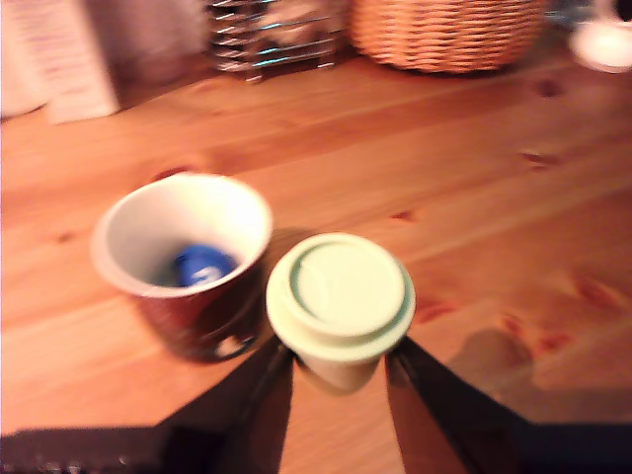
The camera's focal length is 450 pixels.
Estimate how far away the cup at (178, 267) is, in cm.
24.5
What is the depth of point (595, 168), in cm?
39.6
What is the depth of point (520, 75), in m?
0.506
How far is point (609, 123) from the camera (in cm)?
44.5
